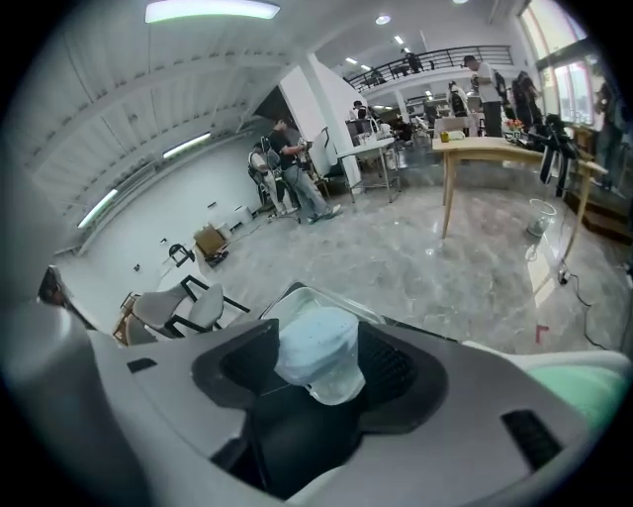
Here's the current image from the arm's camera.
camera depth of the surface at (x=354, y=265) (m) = 1.22
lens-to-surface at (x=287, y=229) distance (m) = 2.51
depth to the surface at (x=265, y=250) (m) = 2.20
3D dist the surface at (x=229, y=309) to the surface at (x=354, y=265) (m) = 1.24
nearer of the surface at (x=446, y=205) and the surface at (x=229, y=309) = surface at (x=446, y=205)
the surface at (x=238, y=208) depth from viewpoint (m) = 4.21
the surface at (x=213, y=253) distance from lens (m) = 3.18
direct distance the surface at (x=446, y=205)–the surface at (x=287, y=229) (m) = 2.21
